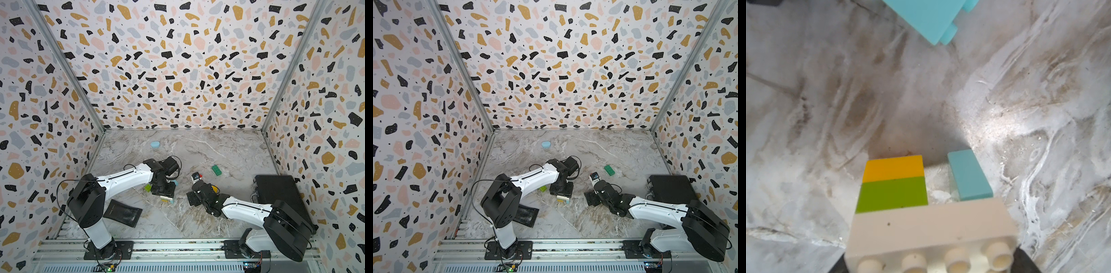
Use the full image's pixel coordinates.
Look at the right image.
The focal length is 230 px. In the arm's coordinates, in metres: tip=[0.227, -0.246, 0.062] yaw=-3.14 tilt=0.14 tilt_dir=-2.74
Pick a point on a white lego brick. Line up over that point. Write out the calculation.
White lego brick: at (930, 231)
Where the gripper would land: (934, 261)
Error right in the image ≈ -0.002 m
Error up in the image ≈ 0.017 m
Image right, in the arm's axes = (cos(yaw), sin(yaw)) = (cos(-3.14), sin(-3.14)) = (-1.000, -0.002)
Image up, in the arm's axes = (-sin(yaw), cos(yaw)) = (0.002, -1.000)
Move = error right × image right + error up × image up = -0.002 × (-1.000, -0.002) + 0.017 × (0.002, -1.000) = (0.002, -0.017) m
Goal = tip + move = (0.227, -0.246) + (0.002, -0.017) = (0.229, -0.263) m
Distance to move = √(0.002² + (-0.017)²) = 0.017 m
Lined up before the move (within 0.02 m)? 0.017 < 0.02, so yes
